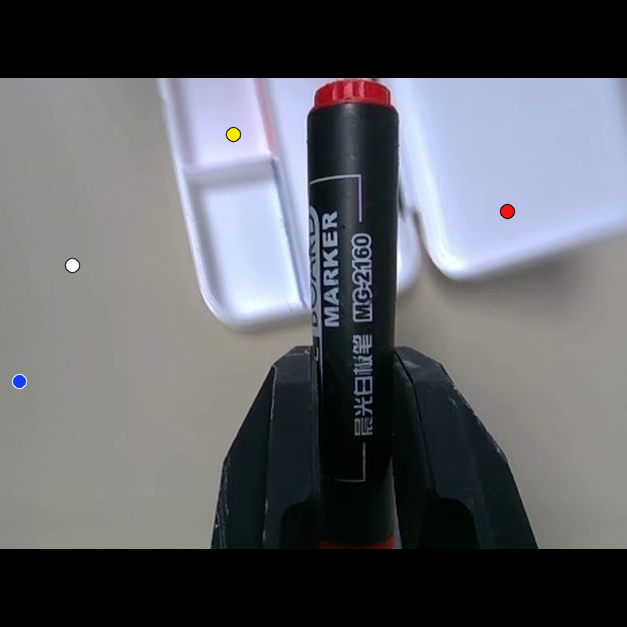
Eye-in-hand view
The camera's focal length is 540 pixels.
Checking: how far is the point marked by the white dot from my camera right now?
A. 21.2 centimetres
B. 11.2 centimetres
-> A.
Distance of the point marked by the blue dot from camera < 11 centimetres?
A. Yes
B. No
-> B.
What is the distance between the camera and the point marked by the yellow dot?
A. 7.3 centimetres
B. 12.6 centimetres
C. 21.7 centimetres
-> C.
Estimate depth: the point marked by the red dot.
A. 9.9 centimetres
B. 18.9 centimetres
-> B.
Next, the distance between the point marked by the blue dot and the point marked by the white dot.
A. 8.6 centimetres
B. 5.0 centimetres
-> B.
